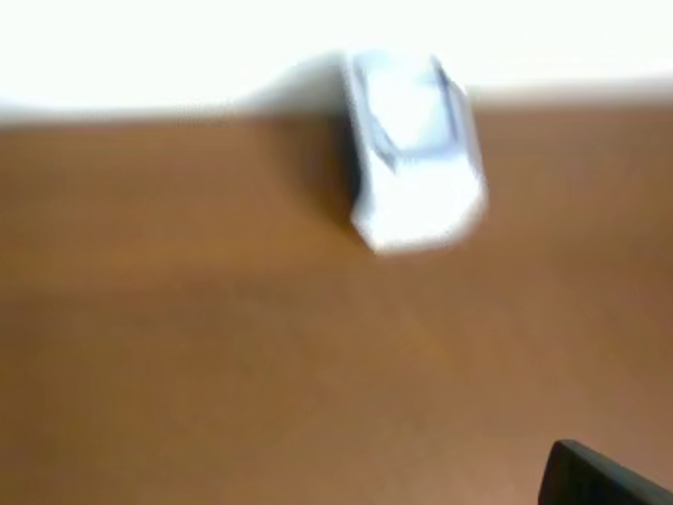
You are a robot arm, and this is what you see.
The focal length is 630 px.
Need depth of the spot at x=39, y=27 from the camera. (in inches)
15.8 inches

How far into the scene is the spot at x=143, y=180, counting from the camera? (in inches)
19.8 inches

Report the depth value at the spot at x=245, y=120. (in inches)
21.7 inches

